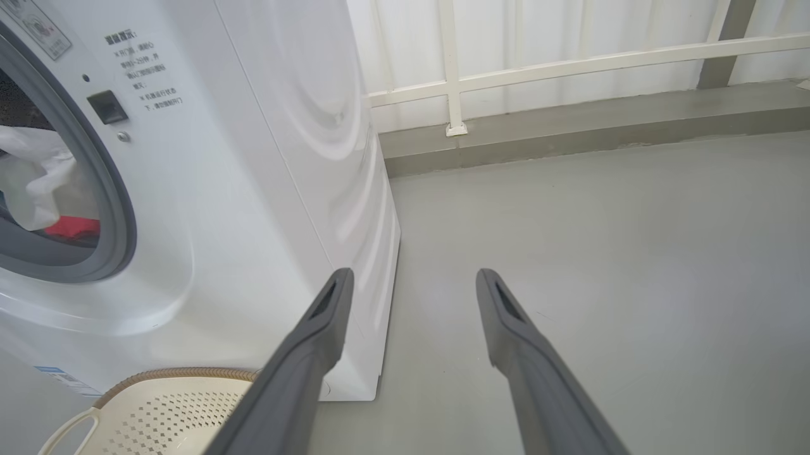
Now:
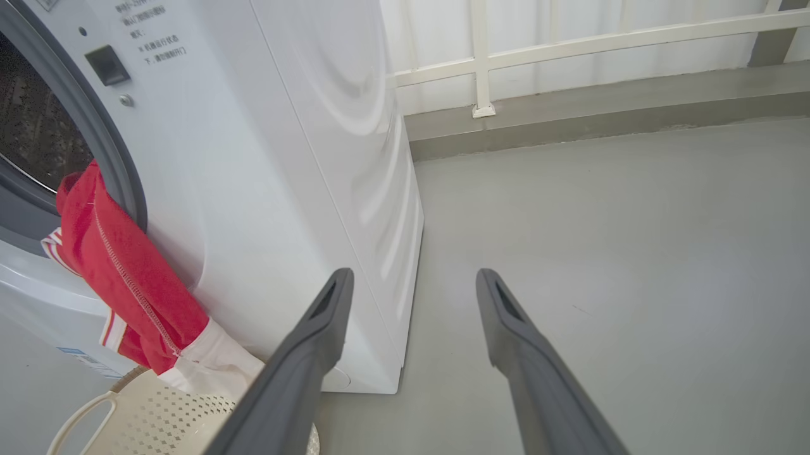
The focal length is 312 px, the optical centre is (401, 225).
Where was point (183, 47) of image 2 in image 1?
[180, 97]
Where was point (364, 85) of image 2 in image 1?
[340, 115]
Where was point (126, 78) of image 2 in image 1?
[125, 118]
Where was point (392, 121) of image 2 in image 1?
[368, 141]
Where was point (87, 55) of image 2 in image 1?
[89, 98]
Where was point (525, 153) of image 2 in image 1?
[496, 169]
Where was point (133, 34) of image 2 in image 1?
[135, 86]
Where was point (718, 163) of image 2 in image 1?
[668, 178]
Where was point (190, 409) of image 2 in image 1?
[172, 424]
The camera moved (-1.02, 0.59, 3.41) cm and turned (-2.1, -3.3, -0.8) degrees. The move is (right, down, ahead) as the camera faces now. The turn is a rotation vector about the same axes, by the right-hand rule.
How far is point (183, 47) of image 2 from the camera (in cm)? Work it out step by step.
In image 1: (180, 97)
Lens distortion: small
Without the rotation = (180, 97) rotated by (2.1, 3.3, 0.8) degrees = (205, 86)
Parallax in y = 86 − 47 = 39 px
Pixels from centre = 86 − 225 = -139 px
Depth = (focal length × move down − pixels from centre × move ahead) / parallax = (312 × 0.59 − (-139) × 3.41) / 39 = (184.08 − (-473.99)) / 39 = 658.07 / 39 = 16.9 cm
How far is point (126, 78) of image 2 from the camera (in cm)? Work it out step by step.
In image 1: (125, 118)
Lens distortion: too large to triangulate
Estimated depth ≈ 19.5 cm
